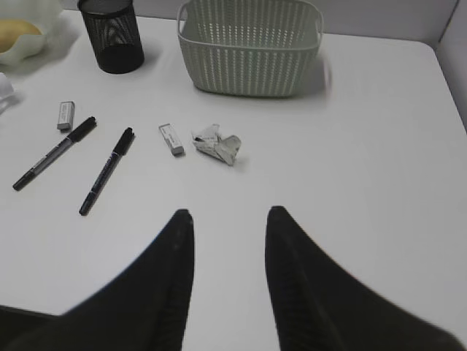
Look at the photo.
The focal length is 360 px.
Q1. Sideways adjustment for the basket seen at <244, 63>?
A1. Roughly 2.5cm to the right for the basket seen at <244, 63>.

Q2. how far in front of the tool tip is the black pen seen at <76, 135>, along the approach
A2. 36.0cm or so.

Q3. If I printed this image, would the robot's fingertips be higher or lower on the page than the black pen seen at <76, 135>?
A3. The robot's fingertips are lower in the image.

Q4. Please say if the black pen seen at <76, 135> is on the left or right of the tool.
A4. The answer is left.

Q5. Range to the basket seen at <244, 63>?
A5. The depth is 49.7cm.

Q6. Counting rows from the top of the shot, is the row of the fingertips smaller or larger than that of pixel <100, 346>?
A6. The row number is smaller for the fingertips.

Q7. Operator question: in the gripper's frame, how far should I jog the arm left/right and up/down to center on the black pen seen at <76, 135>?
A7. To center the black pen seen at <76, 135> on the tool axis, the gripper moves 20.0cm to the left and 9.4cm down.

